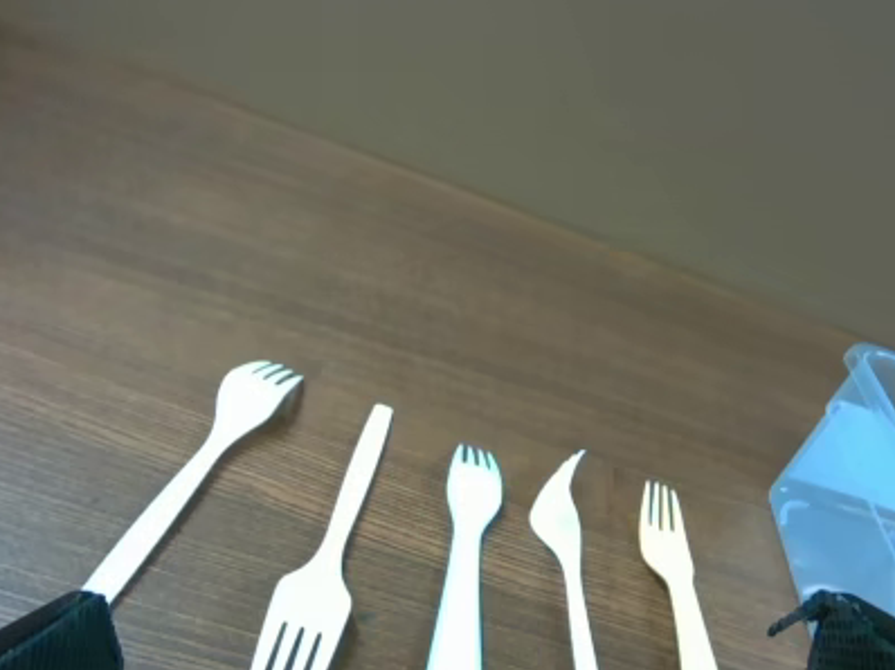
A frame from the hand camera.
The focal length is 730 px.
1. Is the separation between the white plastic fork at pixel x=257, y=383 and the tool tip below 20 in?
Yes.
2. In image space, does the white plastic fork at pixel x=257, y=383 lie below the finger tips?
No.
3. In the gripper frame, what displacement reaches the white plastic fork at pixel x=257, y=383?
Left: 3.8 in, down: 3.2 in, forward: 8.9 in.
